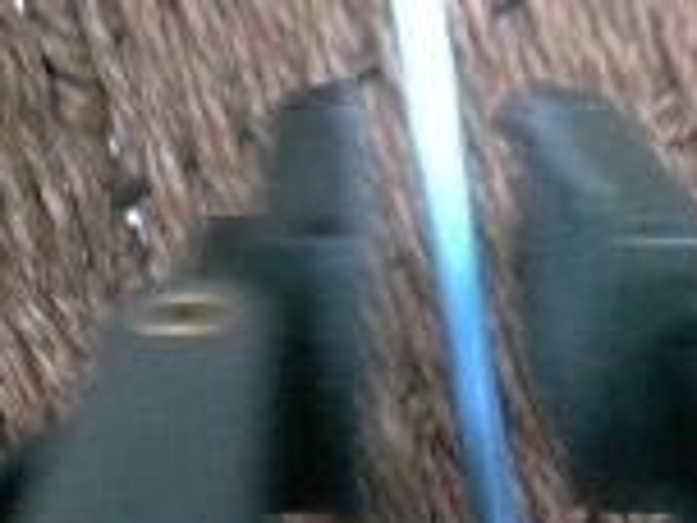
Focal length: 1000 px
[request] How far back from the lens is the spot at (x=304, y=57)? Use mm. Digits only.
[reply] 153
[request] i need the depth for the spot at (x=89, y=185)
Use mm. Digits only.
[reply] 156
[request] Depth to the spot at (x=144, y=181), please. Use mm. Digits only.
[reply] 159
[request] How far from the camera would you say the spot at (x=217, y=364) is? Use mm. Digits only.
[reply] 75
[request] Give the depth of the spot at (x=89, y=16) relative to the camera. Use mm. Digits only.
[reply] 161
